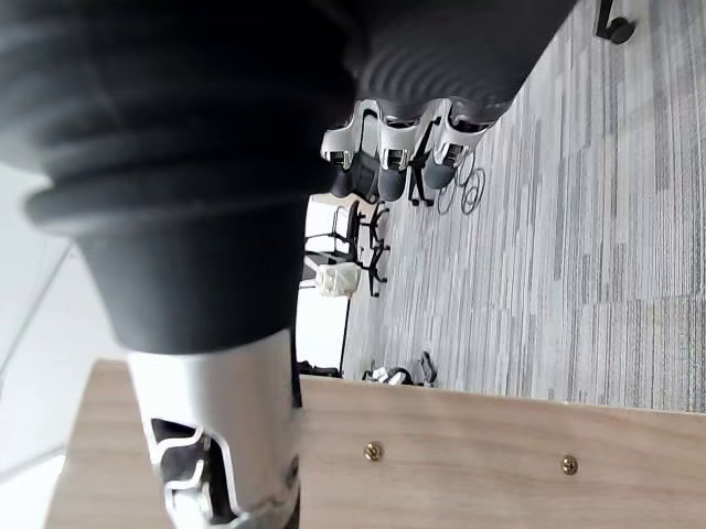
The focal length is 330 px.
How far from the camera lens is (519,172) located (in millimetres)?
1272

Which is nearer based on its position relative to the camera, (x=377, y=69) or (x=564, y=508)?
(x=377, y=69)

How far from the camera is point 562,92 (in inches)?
42.44

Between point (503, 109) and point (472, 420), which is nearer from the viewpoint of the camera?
point (503, 109)

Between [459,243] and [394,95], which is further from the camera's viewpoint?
[459,243]

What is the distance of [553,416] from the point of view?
0.652 feet

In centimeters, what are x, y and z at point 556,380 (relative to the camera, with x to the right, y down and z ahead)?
(62.8, 30.3, 96.9)

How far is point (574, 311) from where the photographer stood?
93.4 cm

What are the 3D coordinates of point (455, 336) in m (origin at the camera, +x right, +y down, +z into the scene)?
(0.554, 0.292, 1.639)

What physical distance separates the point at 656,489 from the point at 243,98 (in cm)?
28.8

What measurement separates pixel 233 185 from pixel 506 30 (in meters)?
0.065

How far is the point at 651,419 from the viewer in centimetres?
20.5

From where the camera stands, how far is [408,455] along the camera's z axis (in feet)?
0.588

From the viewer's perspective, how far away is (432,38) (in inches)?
2.72

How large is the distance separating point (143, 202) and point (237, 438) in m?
0.043

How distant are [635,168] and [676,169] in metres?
0.102

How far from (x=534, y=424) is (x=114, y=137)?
23.5 cm

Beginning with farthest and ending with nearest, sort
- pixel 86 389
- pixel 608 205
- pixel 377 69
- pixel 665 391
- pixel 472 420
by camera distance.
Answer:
1. pixel 608 205
2. pixel 665 391
3. pixel 472 420
4. pixel 86 389
5. pixel 377 69

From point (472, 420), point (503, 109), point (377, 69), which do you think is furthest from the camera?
point (472, 420)

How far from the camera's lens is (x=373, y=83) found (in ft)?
0.257

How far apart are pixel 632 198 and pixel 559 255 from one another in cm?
25.0

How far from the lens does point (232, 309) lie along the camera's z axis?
2.18 inches

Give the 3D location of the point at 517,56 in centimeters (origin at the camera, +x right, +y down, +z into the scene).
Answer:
(4.0, -5.1, 7.6)
